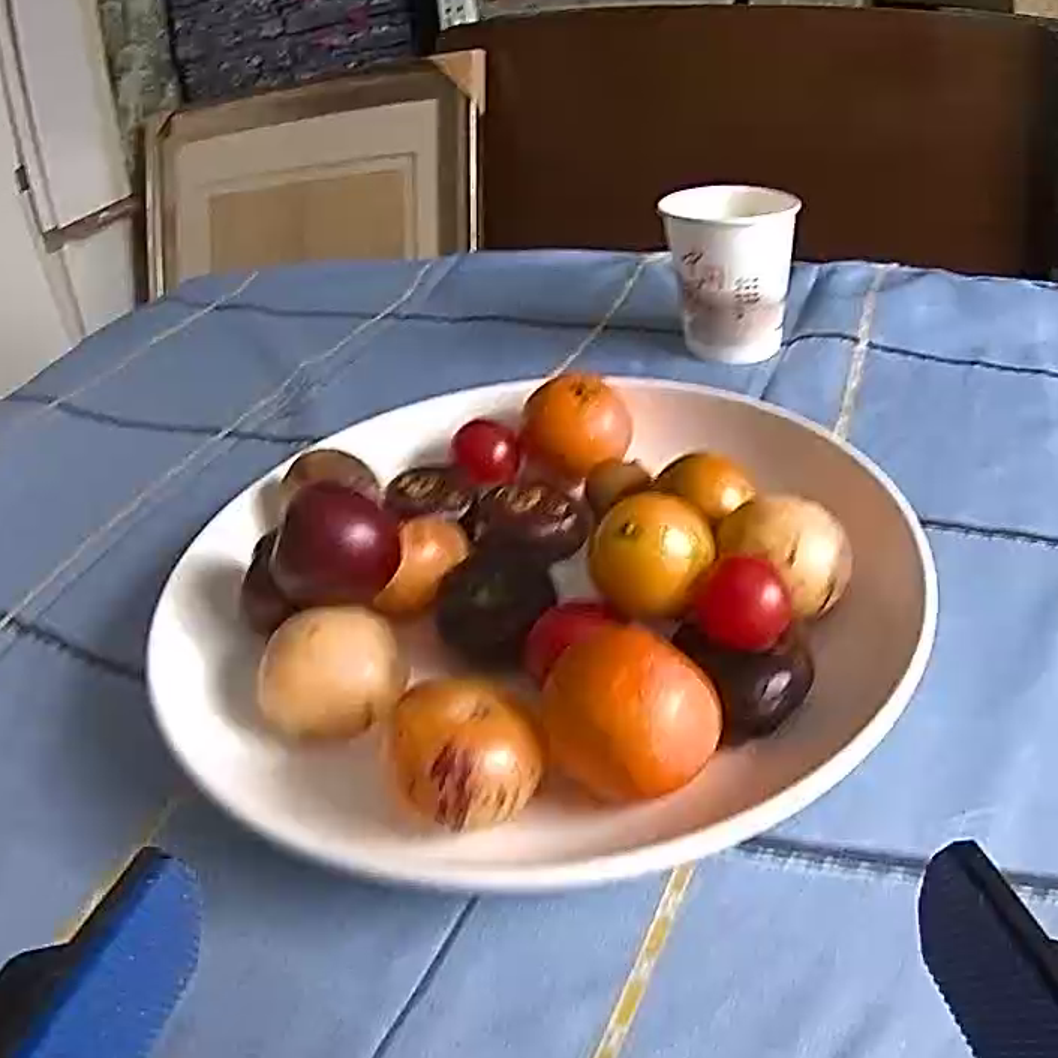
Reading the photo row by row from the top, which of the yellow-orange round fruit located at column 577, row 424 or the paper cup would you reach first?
The paper cup
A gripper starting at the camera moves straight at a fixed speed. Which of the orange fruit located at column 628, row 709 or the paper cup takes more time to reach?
The paper cup
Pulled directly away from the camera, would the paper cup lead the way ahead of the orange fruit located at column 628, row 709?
Yes
